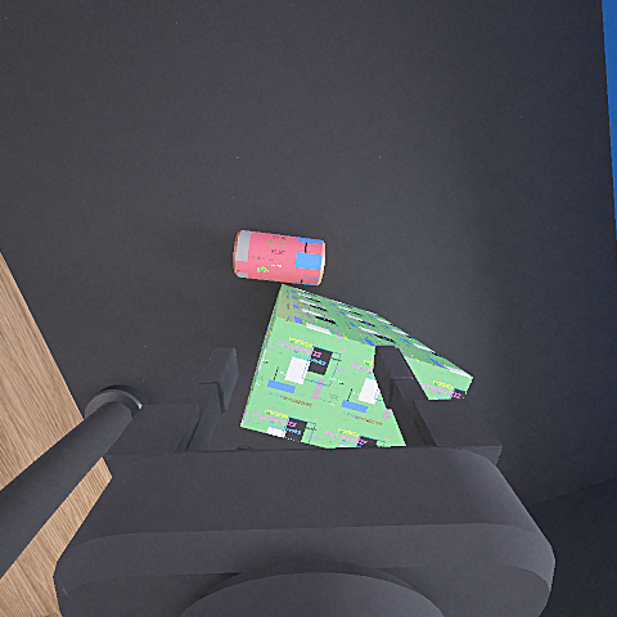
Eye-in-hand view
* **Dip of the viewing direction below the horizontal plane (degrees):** 79
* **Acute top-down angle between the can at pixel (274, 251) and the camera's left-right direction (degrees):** 7
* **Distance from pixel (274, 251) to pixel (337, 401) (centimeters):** 23
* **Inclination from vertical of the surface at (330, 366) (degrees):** 90
